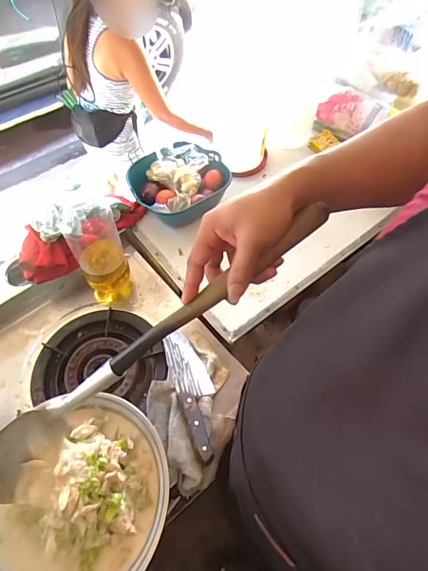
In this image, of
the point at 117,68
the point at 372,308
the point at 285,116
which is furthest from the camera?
the point at 285,116

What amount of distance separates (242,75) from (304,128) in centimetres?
36.9

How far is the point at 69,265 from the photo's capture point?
0.765m

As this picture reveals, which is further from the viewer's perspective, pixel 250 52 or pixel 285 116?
pixel 285 116

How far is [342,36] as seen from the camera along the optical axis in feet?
3.537

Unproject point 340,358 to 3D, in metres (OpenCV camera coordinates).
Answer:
(0.102, 0.059, 0.306)

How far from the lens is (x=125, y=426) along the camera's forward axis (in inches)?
23.81

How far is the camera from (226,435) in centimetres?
65.3

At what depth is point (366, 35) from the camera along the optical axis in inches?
42.61

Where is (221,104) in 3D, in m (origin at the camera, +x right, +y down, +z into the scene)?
(0.028, -0.699, 1.411)

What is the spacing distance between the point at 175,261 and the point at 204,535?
3.037 ft

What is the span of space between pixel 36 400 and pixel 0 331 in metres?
0.187

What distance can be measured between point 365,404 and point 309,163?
0.268m

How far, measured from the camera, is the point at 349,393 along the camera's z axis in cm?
28.4

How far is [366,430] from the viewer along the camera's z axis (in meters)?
0.259

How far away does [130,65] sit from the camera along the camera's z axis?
1.265 meters

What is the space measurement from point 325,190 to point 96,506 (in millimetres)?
504

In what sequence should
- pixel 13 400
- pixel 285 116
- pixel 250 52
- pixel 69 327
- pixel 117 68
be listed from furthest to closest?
pixel 285 116 > pixel 117 68 > pixel 250 52 > pixel 69 327 > pixel 13 400

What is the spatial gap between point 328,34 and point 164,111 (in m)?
0.674

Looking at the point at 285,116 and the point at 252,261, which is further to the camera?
the point at 285,116

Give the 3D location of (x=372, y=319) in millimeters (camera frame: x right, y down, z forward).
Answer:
(113, 24, 271)

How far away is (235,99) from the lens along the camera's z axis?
135.8 centimetres

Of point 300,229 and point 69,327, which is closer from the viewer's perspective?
point 300,229
